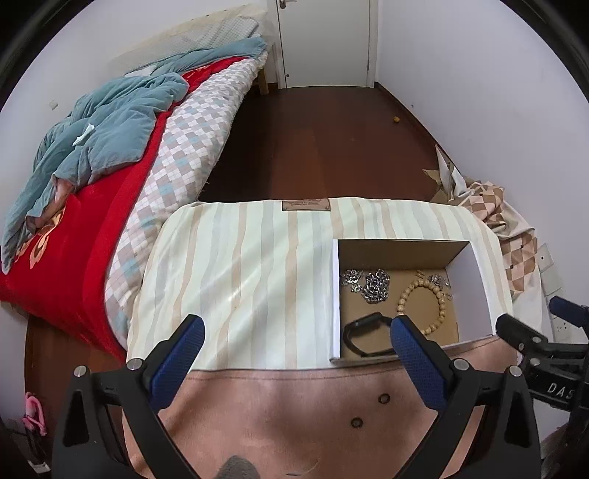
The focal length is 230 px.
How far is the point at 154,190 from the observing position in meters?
0.375

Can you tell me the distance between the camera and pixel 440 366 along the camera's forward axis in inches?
2.53

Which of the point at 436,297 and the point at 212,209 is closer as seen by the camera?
the point at 436,297

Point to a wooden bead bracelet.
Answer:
(440, 295)

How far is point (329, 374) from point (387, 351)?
7.1cm

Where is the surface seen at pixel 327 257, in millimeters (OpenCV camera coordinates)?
(40, 9, 291)

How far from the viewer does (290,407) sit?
0.206 metres

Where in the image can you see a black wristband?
(360, 329)

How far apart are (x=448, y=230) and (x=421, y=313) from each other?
0.151 metres

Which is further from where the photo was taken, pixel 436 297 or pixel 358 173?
pixel 358 173

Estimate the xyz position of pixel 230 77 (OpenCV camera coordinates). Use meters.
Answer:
(-0.299, -0.785, 0.775)

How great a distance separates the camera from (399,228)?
314 millimetres

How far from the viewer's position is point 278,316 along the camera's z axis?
25.7 centimetres

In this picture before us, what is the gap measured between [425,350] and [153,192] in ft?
1.551

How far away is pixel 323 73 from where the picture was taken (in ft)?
5.326

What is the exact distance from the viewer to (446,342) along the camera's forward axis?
223 mm

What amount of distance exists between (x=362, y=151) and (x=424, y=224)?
98.2 cm

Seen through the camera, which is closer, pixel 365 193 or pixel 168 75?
pixel 168 75

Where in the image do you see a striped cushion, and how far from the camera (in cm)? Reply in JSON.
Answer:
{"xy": [239, 280], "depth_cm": 28.5}

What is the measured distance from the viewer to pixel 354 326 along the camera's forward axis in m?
0.221

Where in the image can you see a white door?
(324, 41)

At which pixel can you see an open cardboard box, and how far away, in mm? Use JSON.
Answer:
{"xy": [475, 273], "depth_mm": 203}
